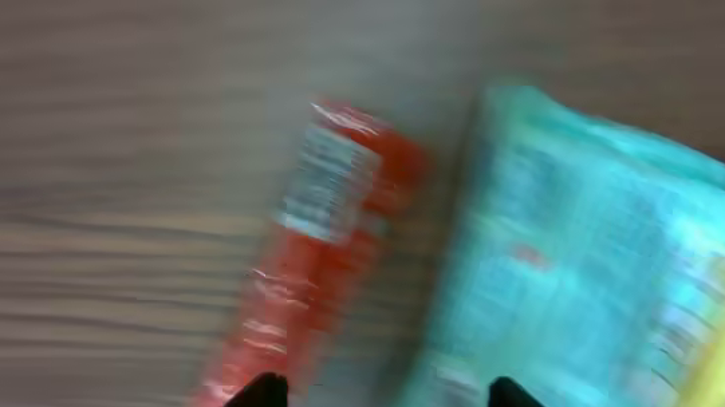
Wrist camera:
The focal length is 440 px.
Which direction would be a mistaken instruction for sliding from the teal packet @ x=606, y=220 over to the barcode label @ x=338, y=165 in this image, right or left?
right

Which one, the barcode label @ x=338, y=165 or the teal packet @ x=606, y=220, is not the rightmost of the two?
the barcode label

